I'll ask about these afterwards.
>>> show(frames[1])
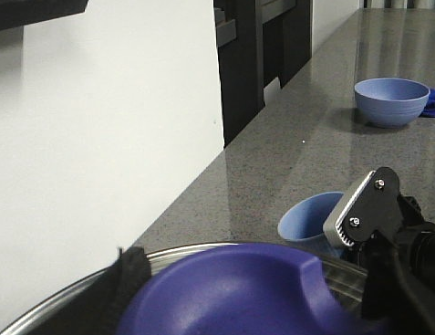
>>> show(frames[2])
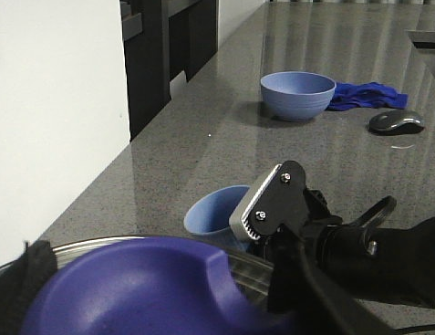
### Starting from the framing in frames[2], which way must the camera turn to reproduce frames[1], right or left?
left

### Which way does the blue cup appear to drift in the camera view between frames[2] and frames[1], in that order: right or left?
right

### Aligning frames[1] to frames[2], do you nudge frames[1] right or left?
left

